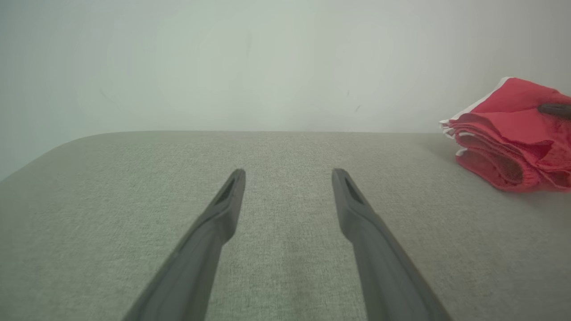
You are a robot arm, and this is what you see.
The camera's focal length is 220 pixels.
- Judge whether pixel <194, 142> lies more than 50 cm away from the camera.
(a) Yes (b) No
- (b)
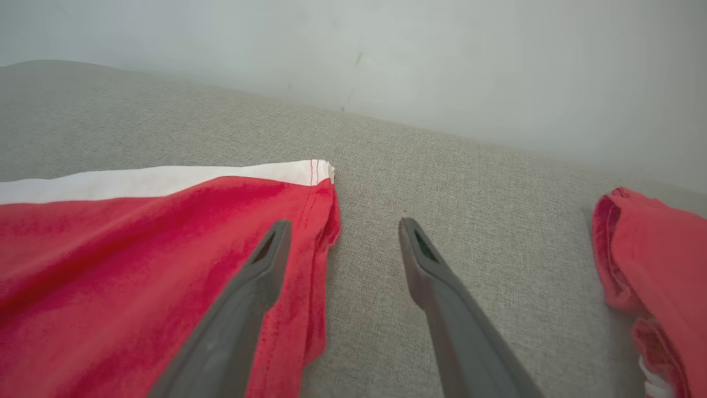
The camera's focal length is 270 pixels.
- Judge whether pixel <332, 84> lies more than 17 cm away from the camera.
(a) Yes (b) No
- (a)
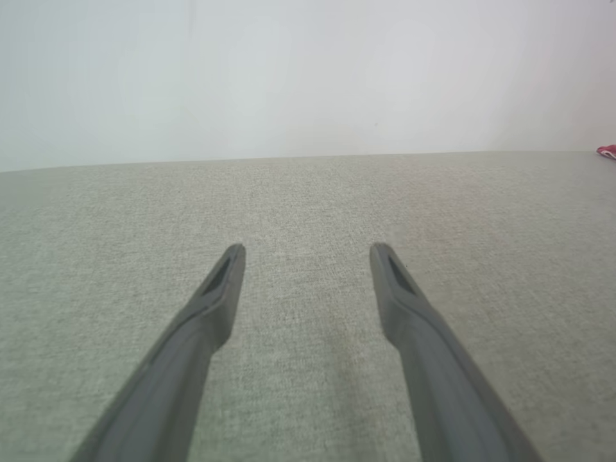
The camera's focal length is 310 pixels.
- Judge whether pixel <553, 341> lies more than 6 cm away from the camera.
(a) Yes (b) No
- (a)
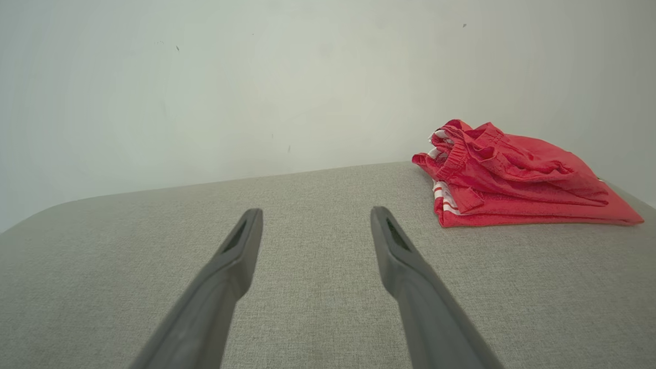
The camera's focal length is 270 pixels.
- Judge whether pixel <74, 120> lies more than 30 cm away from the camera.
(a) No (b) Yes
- (b)
